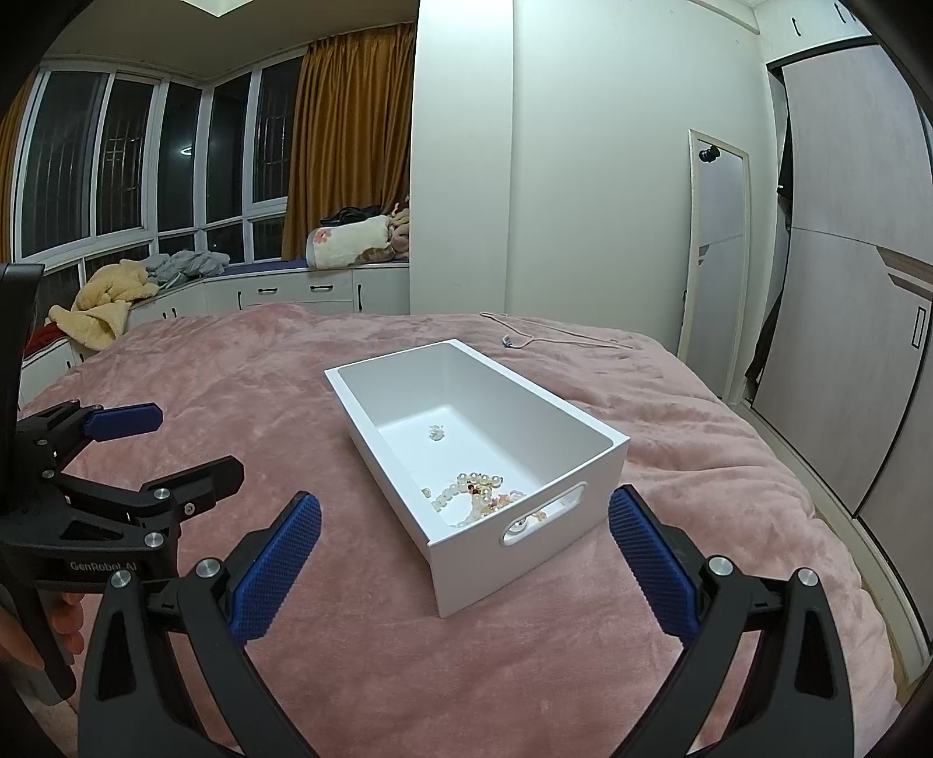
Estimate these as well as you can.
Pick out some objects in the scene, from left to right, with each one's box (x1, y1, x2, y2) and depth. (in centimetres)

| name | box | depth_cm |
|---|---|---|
| gray blue cloth | [142, 250, 230, 286] | 158.5 |
| white drawer cabinet | [203, 278, 243, 316] | 175.7 |
| white drawer cabinet | [238, 271, 353, 308] | 173.2 |
| orange curtain | [282, 24, 415, 259] | 180.9 |
| white drawer cabinet | [296, 301, 355, 315] | 176.9 |
| white plastic storage box | [326, 340, 629, 617] | 49.6 |
| white drawer cabinet | [352, 268, 411, 315] | 170.4 |
| white framed mirror | [678, 129, 751, 398] | 128.9 |

